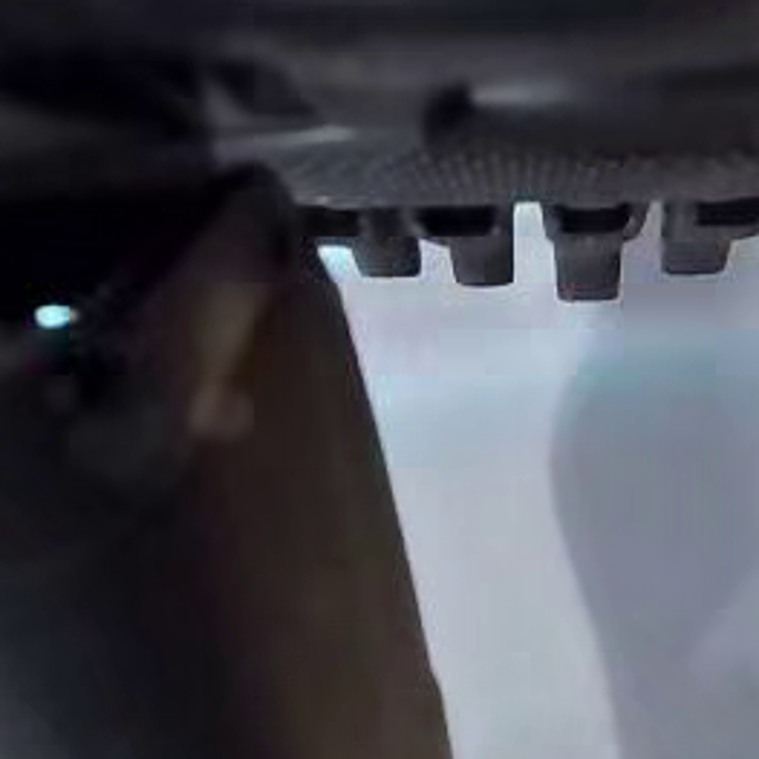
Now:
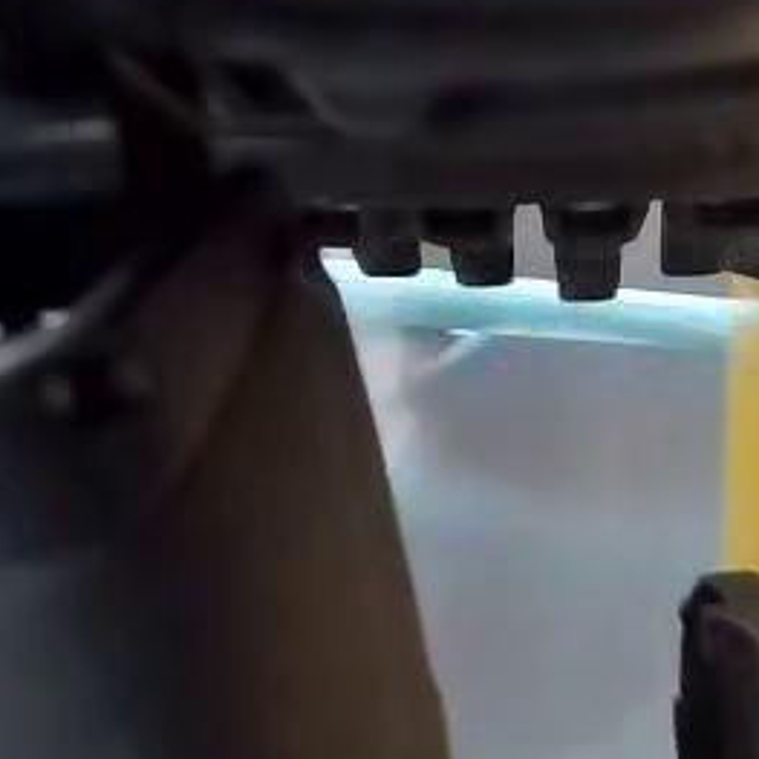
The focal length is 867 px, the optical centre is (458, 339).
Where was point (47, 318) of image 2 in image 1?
on the gripper
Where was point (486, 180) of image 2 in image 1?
on the gripper
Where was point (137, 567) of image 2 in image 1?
on the gripper
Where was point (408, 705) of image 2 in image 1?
on the gripper
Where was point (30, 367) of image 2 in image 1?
on the gripper
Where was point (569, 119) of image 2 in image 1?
on the gripper
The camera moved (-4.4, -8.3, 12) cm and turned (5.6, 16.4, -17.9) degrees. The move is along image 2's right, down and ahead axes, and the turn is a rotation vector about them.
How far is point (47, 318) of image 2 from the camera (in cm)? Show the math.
Match in image 1: it moves with the camera, so can't triangulate
Depth by eye ≈ 4.8 cm
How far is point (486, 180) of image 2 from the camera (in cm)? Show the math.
Match in image 1: it moves with the camera, so can't triangulate
Depth by eye ≈ 6.8 cm
